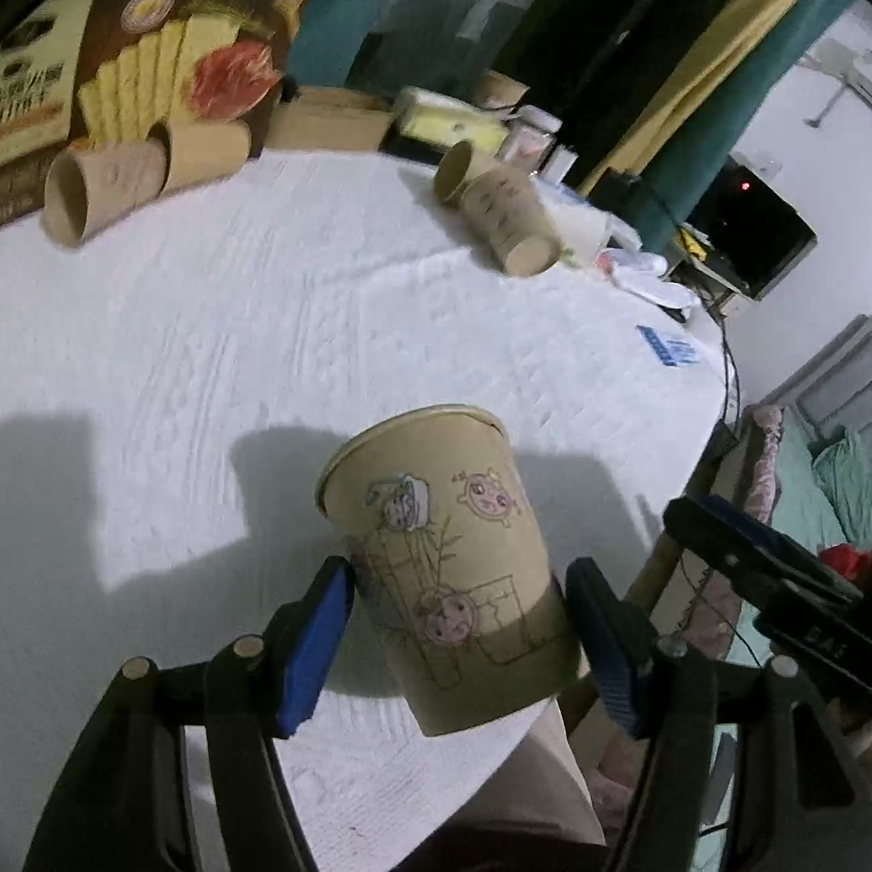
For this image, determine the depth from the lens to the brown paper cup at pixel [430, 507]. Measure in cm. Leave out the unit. 10.8
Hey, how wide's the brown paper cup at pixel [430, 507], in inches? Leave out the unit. 2.2
